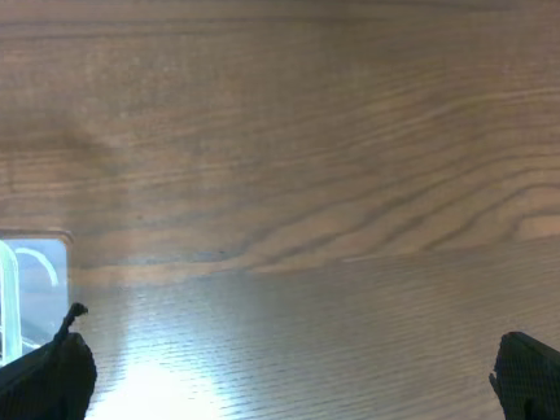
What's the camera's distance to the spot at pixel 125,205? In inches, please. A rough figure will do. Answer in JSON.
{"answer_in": 13}

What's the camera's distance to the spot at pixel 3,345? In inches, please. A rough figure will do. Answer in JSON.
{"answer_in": 12}

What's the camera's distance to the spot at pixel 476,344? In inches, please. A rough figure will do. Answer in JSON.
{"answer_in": 14}

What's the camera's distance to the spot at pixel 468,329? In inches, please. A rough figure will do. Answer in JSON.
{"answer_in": 14}

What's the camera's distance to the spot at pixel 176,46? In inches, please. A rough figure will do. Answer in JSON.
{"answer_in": 13}

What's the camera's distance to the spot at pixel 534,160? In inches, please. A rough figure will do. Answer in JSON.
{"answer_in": 14}

